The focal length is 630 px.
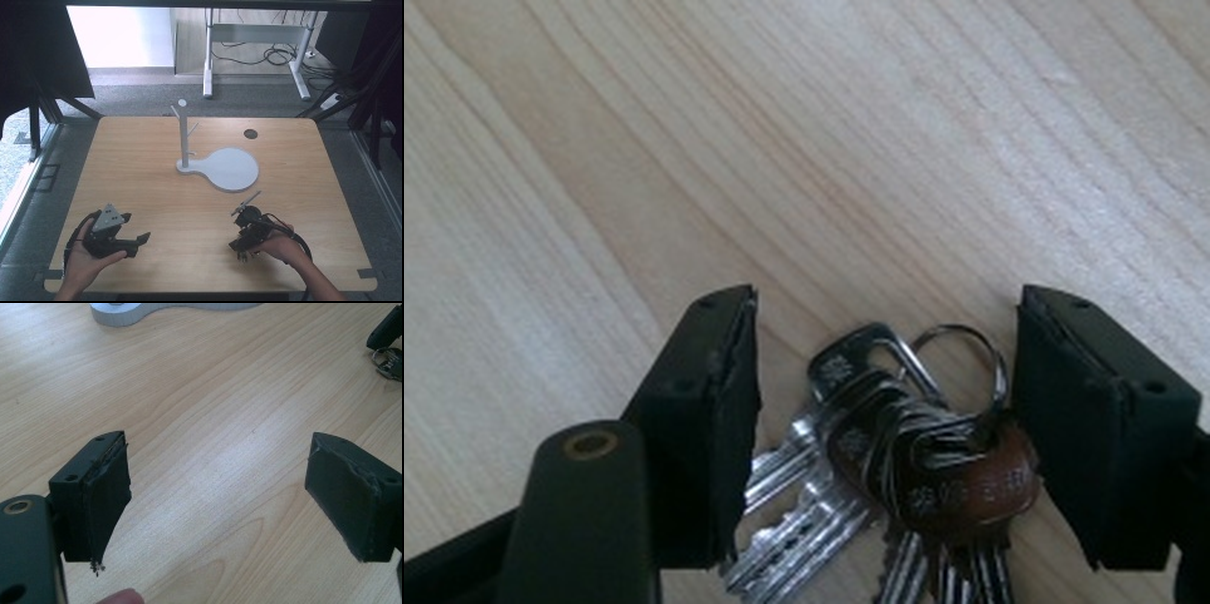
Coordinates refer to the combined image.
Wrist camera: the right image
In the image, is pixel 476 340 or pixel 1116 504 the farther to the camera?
pixel 476 340

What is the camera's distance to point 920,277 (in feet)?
0.38

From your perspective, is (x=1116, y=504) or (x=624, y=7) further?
(x=624, y=7)

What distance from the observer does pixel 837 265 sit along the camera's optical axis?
11.8 cm

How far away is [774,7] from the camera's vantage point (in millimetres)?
122

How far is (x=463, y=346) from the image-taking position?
134mm

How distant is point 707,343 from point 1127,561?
0.06 meters

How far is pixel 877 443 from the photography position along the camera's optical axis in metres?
0.11

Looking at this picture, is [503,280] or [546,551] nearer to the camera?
[546,551]

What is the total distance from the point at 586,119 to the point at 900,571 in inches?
4.23

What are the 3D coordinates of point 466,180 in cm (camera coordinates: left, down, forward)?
(7.2, -2.6, 13.6)

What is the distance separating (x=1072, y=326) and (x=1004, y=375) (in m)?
0.03

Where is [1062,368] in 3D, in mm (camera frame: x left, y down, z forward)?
(-33, 9, 79)

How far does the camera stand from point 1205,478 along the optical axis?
63 mm

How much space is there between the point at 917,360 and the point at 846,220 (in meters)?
0.03

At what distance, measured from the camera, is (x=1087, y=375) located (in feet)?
0.24

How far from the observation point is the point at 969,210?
113 millimetres
